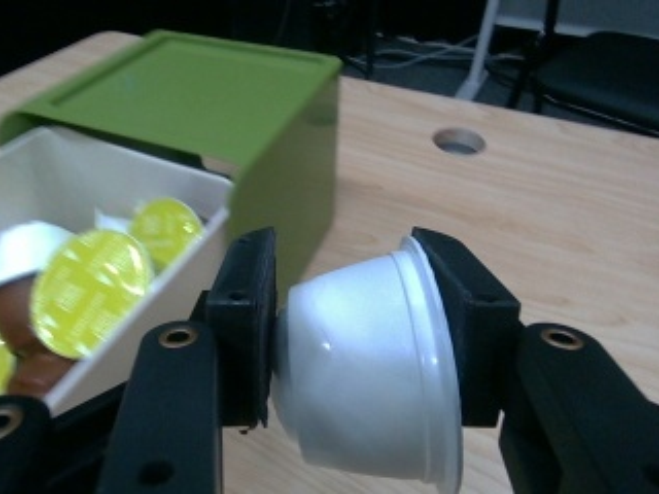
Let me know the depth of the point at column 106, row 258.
17.7 centimetres.
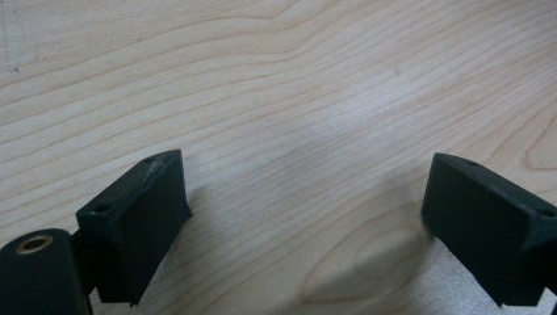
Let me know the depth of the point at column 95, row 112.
12.0 centimetres.
